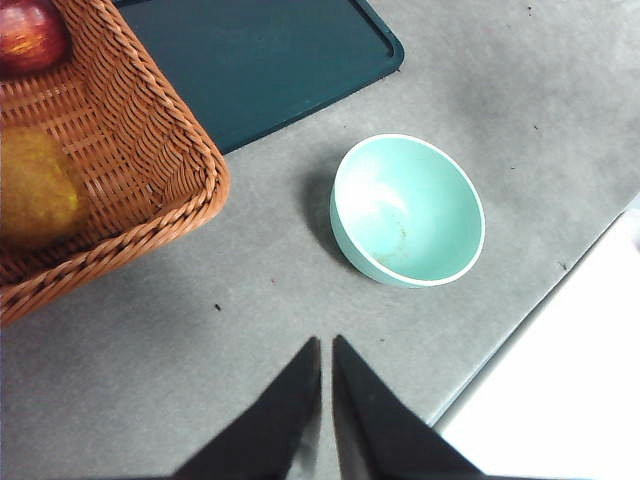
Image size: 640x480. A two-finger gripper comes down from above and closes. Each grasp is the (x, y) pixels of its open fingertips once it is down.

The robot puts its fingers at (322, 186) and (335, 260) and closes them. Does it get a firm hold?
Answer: No

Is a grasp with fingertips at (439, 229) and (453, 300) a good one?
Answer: No

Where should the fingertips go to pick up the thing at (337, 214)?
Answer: [[405, 246], [419, 322]]

